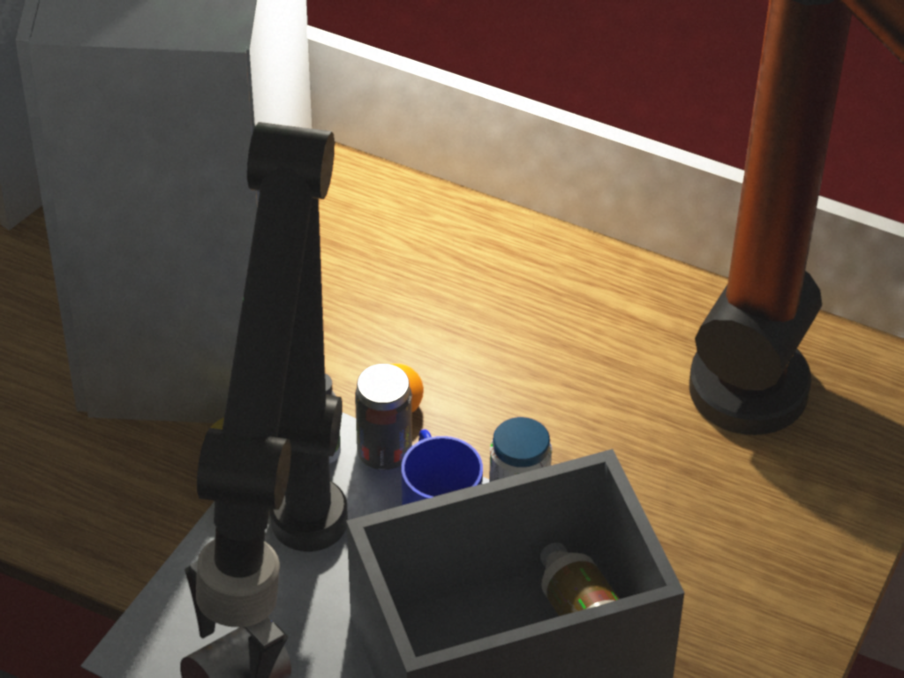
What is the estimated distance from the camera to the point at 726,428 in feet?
9.495

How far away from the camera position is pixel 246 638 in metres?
2.432

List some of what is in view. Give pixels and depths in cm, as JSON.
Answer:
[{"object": "jar", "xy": [383, 417], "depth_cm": 277.6}]

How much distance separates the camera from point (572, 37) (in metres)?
4.331

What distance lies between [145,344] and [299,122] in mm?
392

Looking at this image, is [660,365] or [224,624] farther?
[660,365]

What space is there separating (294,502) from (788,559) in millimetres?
558

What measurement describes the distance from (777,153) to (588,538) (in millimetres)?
483

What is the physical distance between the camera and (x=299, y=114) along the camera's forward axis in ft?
9.944

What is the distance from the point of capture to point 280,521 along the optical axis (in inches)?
108.72

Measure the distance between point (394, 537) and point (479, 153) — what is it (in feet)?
2.187

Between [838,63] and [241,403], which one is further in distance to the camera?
[838,63]

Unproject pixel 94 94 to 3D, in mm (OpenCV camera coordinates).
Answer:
(-363, -248, 2516)

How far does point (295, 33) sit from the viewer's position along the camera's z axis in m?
2.930

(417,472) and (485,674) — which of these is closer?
(485,674)

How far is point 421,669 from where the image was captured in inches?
97.43

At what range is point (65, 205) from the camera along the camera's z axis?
263.9 cm

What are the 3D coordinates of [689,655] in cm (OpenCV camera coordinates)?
(25.8, 34.4, 269.1)
